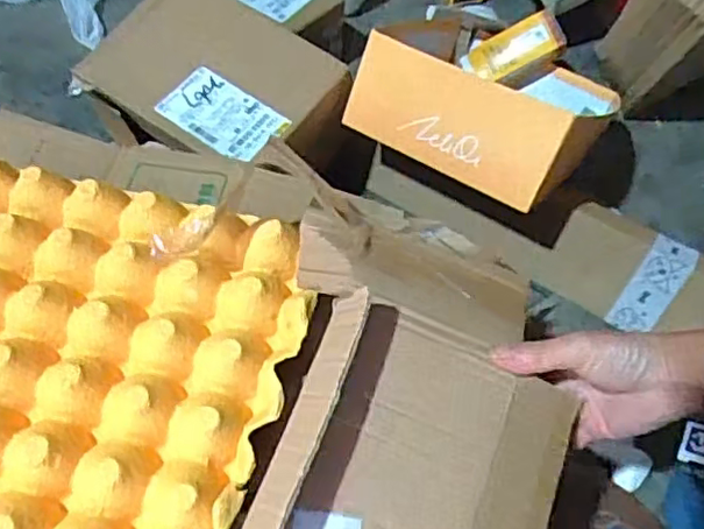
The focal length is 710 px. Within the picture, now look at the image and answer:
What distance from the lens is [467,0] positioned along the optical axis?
1.187 metres

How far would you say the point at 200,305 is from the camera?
539mm

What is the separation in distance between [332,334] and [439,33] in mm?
667

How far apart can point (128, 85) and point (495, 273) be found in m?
0.465

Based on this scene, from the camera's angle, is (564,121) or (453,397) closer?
(453,397)

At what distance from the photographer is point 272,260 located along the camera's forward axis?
553mm

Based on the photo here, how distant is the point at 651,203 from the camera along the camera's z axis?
0.998 meters

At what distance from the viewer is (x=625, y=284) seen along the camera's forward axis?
83.5cm

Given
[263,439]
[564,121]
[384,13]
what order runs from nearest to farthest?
[263,439]
[564,121]
[384,13]

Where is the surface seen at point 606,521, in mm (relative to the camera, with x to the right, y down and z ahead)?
(233, 235, 672)

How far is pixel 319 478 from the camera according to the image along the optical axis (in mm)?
463

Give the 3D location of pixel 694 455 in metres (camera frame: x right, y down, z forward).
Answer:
(0.198, 0.110, 0.427)

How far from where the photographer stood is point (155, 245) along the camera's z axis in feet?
1.819

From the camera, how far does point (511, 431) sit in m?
0.485

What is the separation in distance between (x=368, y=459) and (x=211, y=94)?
45.3 cm

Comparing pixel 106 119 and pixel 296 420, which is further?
pixel 106 119

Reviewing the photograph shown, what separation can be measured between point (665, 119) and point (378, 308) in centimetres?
73.6

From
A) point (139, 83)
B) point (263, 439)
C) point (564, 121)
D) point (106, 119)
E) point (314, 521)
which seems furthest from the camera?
point (106, 119)

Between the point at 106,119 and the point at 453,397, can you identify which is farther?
the point at 106,119

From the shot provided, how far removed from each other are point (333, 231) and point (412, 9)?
0.811m

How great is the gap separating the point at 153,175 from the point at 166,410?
0.773 ft

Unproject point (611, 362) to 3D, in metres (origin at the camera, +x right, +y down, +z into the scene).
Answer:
(0.167, 0.063, 0.471)

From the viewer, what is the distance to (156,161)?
2.082 feet
